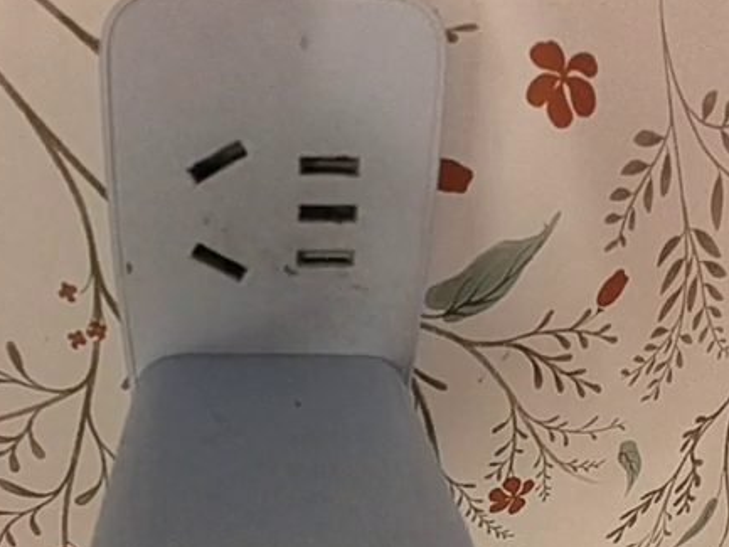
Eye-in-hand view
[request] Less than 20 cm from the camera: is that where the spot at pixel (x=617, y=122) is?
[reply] Yes.
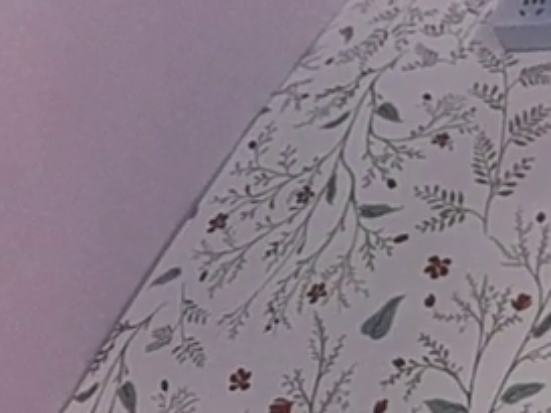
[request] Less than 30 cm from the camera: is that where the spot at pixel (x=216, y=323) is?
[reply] No.
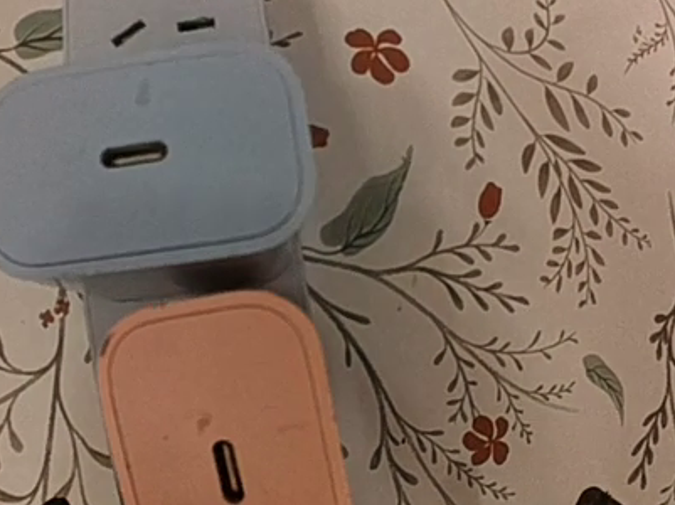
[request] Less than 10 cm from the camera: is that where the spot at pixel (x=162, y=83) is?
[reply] Yes.
